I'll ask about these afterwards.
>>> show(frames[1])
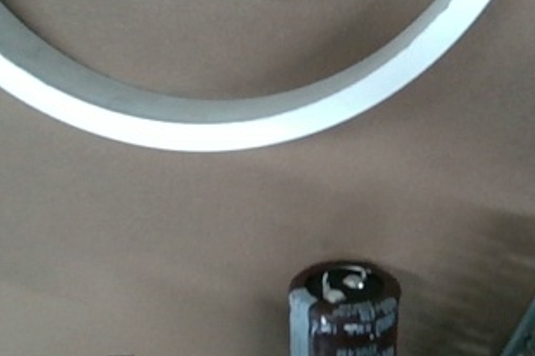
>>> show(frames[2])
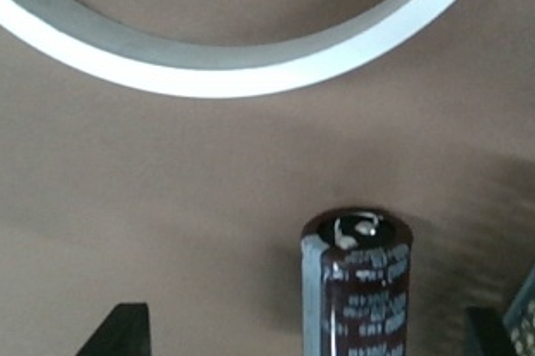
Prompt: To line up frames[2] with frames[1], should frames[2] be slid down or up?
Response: down

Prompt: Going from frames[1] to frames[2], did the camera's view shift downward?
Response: yes

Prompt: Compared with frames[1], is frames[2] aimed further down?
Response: yes

